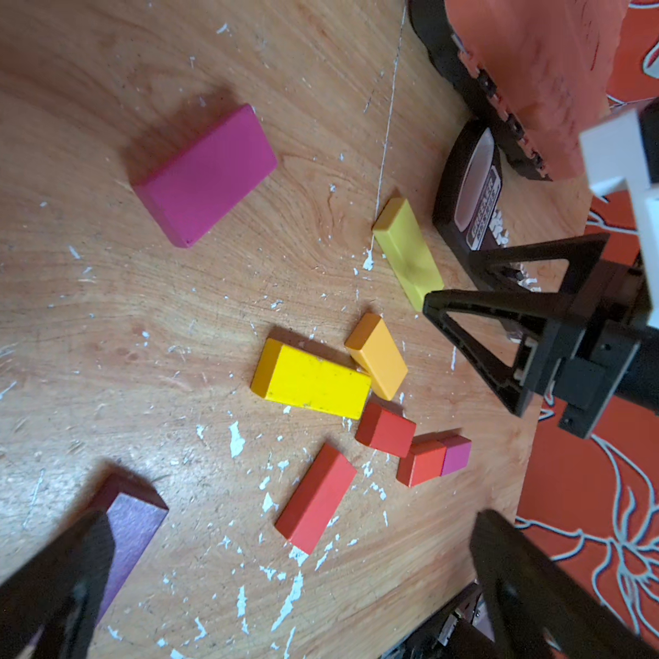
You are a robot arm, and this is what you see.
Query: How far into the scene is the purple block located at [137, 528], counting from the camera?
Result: 15.9 cm
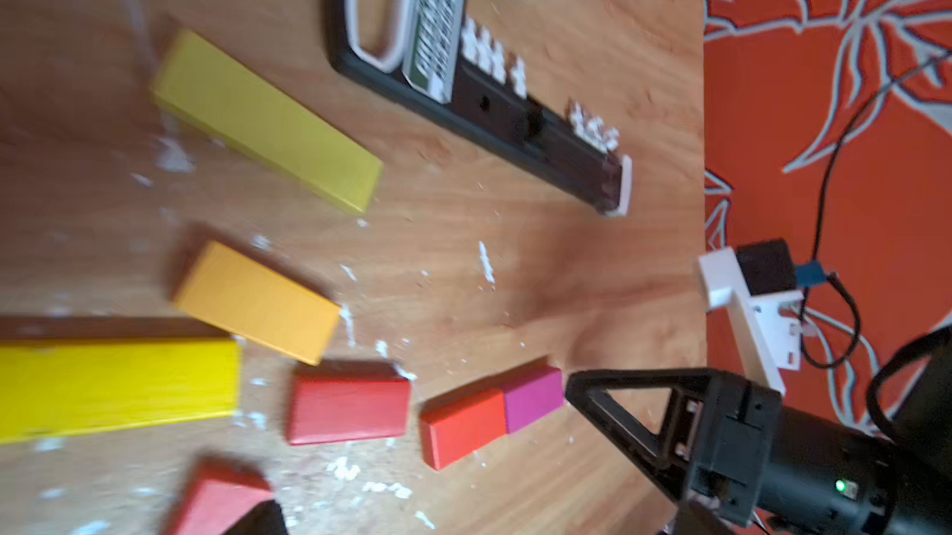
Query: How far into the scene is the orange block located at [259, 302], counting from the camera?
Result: 17.1 cm
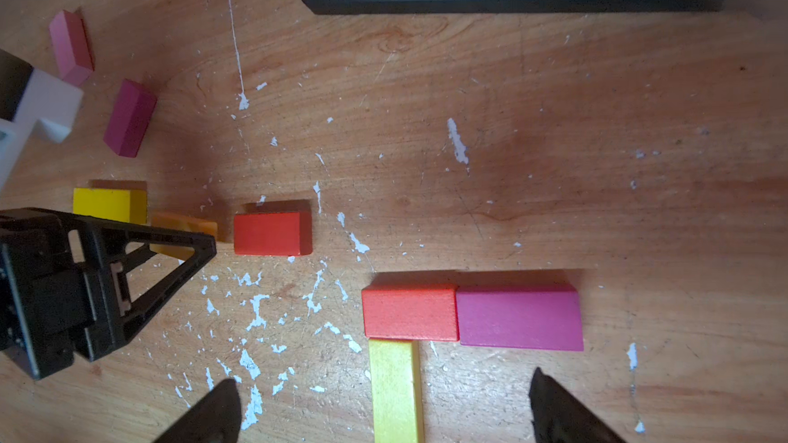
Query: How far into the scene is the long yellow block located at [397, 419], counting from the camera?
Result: 18.6 cm
